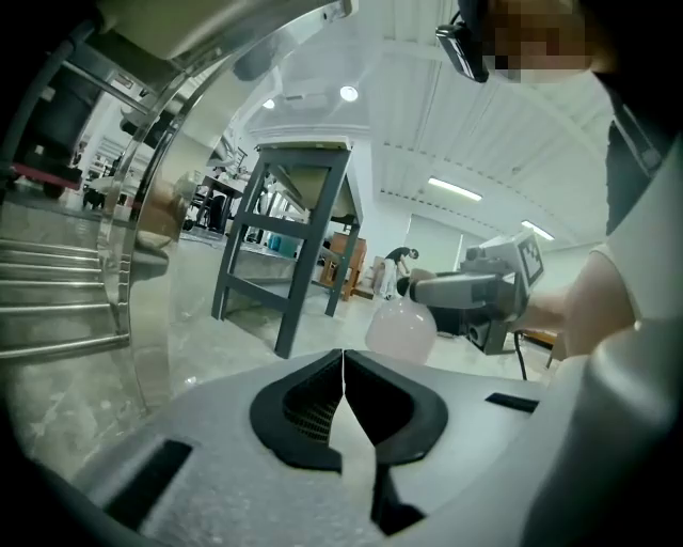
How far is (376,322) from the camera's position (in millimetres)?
176

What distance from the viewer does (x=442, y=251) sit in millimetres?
4310

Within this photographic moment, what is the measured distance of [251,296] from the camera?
0.532 meters

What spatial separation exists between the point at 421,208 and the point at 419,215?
216 mm

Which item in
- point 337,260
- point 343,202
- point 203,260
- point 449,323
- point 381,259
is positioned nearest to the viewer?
point 449,323

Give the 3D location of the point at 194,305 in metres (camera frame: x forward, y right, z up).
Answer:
(0.480, -0.555, -0.131)

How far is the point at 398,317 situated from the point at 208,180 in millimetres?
2992

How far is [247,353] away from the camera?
454 mm

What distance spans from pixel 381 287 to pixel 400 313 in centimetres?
383.6

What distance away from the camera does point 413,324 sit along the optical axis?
0.513 feet

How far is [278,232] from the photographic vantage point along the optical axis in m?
0.520

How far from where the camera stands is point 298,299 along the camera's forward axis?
1.624ft

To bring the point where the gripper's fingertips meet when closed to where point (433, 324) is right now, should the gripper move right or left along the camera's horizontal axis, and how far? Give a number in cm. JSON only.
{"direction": "right", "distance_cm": 9.6}

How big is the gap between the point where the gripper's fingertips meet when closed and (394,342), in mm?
71

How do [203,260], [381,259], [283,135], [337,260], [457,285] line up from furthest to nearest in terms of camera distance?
1. [283,135]
2. [381,259]
3. [337,260]
4. [203,260]
5. [457,285]

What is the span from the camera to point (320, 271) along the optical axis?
6.443ft

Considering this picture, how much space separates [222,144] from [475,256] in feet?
2.990

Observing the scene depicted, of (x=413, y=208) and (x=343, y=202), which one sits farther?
(x=413, y=208)

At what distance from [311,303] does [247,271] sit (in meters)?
0.690

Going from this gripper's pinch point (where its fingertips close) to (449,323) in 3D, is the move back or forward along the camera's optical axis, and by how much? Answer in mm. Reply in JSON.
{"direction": "forward", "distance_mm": 87}

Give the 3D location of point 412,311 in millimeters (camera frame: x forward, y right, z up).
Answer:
(162, 76, -44)

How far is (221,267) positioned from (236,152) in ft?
1.760

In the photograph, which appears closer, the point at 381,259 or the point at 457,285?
the point at 457,285

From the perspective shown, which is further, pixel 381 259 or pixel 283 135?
pixel 283 135

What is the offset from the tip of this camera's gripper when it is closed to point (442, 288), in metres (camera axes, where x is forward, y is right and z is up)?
(0.034, 0.092, 0.035)

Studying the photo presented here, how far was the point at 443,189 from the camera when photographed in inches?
133.21

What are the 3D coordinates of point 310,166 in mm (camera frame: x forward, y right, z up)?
(512, -112, 373)
